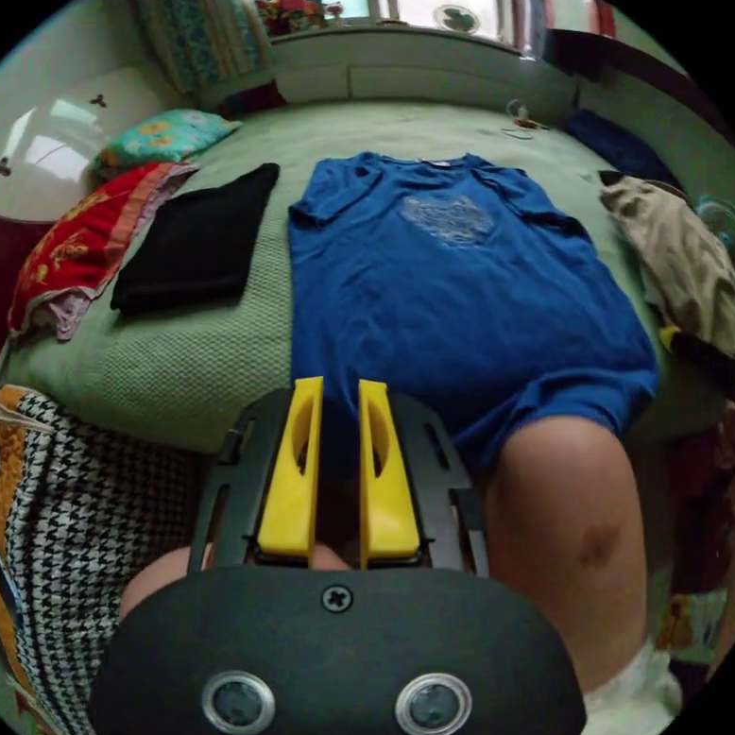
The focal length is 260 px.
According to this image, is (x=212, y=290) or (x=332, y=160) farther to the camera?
(x=332, y=160)

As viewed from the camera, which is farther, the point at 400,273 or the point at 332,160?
the point at 332,160

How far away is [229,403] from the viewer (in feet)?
0.85

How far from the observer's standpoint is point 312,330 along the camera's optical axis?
0.27 m

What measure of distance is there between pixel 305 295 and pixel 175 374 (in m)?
0.18

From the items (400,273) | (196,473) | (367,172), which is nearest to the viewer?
(400,273)

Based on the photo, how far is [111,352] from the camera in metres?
0.27

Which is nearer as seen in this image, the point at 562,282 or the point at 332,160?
the point at 562,282

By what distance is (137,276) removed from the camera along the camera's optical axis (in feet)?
0.99

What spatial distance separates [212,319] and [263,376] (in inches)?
4.37

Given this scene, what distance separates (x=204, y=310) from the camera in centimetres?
30.1

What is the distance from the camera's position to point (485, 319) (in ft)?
0.87

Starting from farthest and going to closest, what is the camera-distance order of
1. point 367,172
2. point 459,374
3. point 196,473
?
point 196,473
point 367,172
point 459,374

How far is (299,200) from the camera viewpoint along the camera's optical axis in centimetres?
35.1

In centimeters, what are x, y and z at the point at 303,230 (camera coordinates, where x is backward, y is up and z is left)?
(-33.6, 19.0, 8.4)

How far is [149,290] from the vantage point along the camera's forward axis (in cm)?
29.6

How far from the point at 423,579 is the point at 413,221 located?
0.39 m

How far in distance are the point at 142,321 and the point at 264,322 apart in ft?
0.69

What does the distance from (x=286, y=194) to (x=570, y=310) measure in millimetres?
459

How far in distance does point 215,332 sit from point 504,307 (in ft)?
1.08

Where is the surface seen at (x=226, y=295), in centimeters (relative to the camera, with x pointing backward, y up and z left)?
(-30.3, 9.7, 17.7)

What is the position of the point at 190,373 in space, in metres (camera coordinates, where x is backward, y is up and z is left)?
(-0.263, -0.002, 0.203)

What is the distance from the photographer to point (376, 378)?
24.5cm
